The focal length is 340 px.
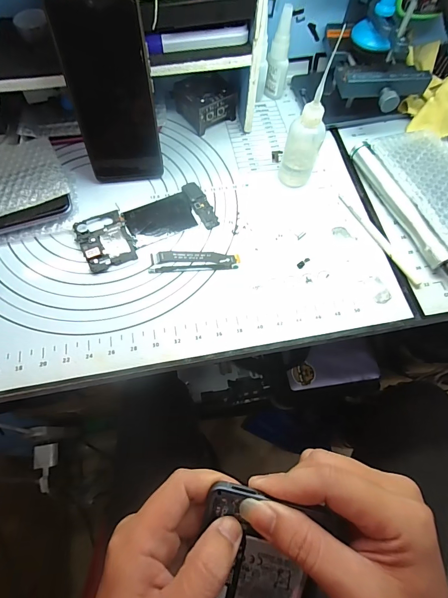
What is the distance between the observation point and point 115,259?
13.62 inches

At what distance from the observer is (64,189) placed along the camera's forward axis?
352 millimetres

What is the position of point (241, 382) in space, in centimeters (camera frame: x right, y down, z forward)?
(4.0, 19.1, 77.6)

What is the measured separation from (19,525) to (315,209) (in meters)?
0.737

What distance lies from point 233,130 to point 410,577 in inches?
17.35

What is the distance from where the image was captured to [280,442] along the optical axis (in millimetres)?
952

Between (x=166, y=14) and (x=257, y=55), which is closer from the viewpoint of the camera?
(x=166, y=14)

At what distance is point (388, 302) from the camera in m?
0.339

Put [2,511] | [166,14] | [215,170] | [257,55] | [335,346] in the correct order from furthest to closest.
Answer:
[335,346]
[2,511]
[215,170]
[257,55]
[166,14]

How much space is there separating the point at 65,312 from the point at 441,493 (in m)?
0.529

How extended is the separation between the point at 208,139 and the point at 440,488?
1.812 ft

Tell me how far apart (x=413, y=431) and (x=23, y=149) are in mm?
624

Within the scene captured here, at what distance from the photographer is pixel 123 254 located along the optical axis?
349 mm

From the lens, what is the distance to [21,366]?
29.9cm

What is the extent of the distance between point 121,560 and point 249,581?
0.264 ft

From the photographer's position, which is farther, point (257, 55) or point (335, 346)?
point (335, 346)

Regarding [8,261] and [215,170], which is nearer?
[8,261]

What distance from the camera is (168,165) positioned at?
0.397 meters

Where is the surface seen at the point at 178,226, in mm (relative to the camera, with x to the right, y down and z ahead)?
(-49, -78, 367)

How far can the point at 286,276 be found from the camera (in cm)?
34.8

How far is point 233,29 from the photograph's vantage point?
1.081ft

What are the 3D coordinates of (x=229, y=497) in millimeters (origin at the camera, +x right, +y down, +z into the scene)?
(3, 118, 201)

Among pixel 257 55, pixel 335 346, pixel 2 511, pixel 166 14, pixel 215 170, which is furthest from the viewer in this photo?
pixel 335 346
